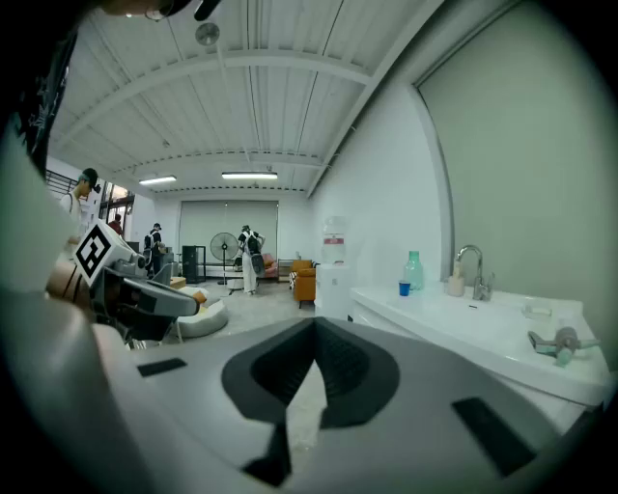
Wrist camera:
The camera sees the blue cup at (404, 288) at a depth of 69.8 cm.
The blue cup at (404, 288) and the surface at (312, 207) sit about 416.5 cm from each other.
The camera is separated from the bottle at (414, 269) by 77.7 cm.
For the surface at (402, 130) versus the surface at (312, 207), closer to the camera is the surface at (402, 130).
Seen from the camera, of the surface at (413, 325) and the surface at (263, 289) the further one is the surface at (263, 289).
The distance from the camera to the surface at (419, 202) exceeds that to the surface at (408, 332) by 46.5 cm.
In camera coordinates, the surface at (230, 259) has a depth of 395.5 cm.
